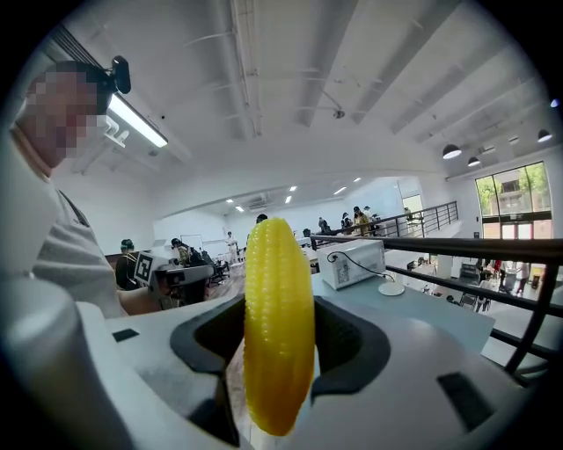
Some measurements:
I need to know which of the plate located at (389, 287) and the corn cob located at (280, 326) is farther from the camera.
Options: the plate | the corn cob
the plate

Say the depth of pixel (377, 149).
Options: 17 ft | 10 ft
10 ft

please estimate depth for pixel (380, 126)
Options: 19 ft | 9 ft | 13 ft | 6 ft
9 ft

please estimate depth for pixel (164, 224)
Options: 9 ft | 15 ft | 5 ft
9 ft

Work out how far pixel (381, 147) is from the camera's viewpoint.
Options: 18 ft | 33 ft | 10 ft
10 ft

